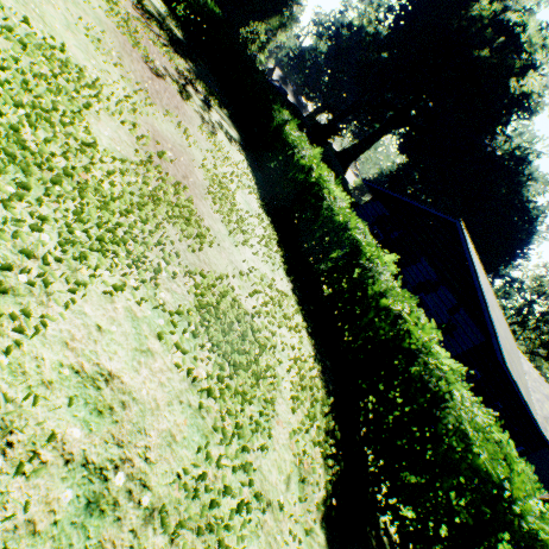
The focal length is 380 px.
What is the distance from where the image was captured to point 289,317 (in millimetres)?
8533

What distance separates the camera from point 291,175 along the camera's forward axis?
1493 cm

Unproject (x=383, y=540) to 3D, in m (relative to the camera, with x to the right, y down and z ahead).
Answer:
(2.26, 5.58, 8.60)

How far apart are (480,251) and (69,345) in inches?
2295

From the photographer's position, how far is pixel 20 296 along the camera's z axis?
3.06 meters

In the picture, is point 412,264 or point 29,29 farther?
point 412,264

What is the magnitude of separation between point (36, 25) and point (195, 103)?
7107 millimetres

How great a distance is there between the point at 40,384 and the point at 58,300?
2.45 ft

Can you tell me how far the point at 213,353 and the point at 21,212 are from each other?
2.83 metres

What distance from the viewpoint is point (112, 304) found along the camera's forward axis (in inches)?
157

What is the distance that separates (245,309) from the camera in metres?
6.68

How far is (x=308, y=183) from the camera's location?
14.8m

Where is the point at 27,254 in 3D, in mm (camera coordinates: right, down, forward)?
(-2235, -182, 3300)

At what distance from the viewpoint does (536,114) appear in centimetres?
4047

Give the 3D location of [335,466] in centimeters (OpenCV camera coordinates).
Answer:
(106, 340, 711)

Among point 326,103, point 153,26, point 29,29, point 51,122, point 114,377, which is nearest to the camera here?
point 114,377

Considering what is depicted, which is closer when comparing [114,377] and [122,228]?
[114,377]

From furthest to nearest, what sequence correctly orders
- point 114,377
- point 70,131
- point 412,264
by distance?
point 412,264, point 70,131, point 114,377

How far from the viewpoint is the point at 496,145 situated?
46720 millimetres

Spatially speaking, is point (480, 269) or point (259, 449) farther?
point (480, 269)

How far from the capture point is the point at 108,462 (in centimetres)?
323

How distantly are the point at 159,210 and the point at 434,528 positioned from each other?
742cm

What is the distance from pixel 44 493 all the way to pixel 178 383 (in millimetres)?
1702
